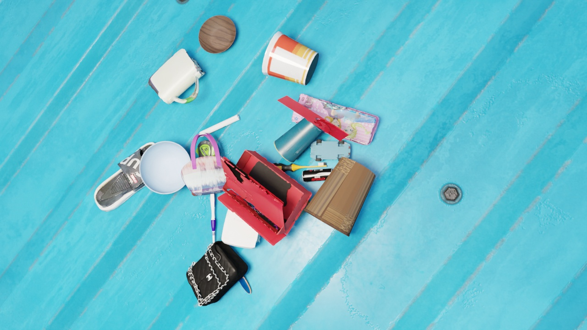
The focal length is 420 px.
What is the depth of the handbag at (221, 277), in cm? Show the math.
Edge pixels: (198, 304), (245, 261)
Actual size across the view ≈ 17.1 cm
Apparent size = √((245 - 198)² + (304 - 261)²) = 64 px
Depth = focal length · actual size / apparent size = 420 · 17.1 / 64 = 112.2 cm
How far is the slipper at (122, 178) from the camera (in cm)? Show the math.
Edge pixels: (94, 192), (154, 143)
Actual size across the view ≈ 23.1 cm
Apparent size = √((154 - 94)² + (192 - 143)²) = 77 px
Depth = focal length · actual size / apparent size = 420 · 23.1 / 77 = 126.0 cm
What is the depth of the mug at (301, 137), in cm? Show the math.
Edge pixels: (280, 155), (312, 123)
Actual size across the view ≈ 12.1 cm
Apparent size = √((312 - 280)² + (155 - 123)²) = 45 px
Depth = focal length · actual size / apparent size = 420 · 12.1 / 45 = 112.9 cm
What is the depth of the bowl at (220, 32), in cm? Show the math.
Edge pixels: (217, 15), (217, 53)
Actual size across the view ≈ 11.5 cm
Apparent size = 53 - 15 = 38 px
Depth = focal length · actual size / apparent size = 420 · 11.5 / 38 = 127.1 cm
